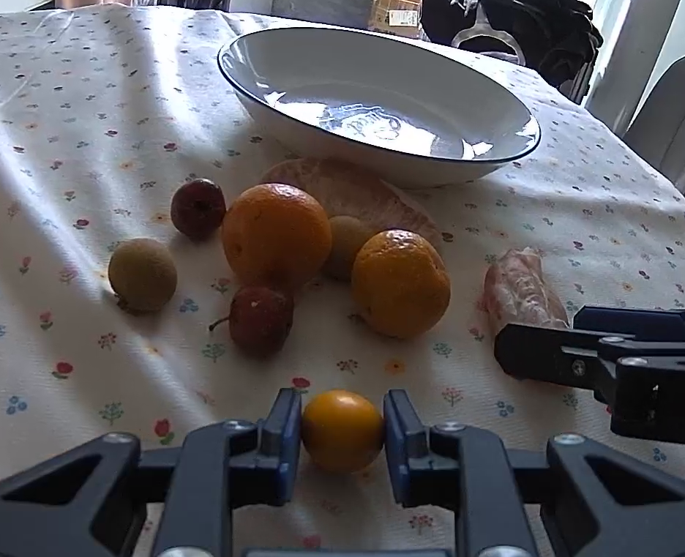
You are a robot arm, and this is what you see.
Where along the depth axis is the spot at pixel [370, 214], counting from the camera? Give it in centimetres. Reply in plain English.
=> The depth is 25 centimetres.
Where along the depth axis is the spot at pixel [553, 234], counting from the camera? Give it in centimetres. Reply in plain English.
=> The depth is 30 centimetres.
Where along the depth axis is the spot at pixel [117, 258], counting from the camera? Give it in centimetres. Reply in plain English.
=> The depth is 19 centimetres.
